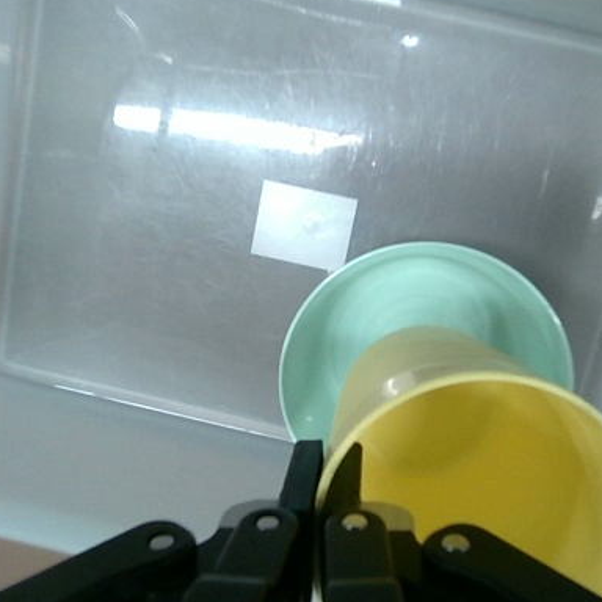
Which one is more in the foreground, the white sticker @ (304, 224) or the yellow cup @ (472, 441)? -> the yellow cup
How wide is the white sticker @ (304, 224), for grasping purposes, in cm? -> 4.5 cm
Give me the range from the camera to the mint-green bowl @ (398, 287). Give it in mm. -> 245 mm
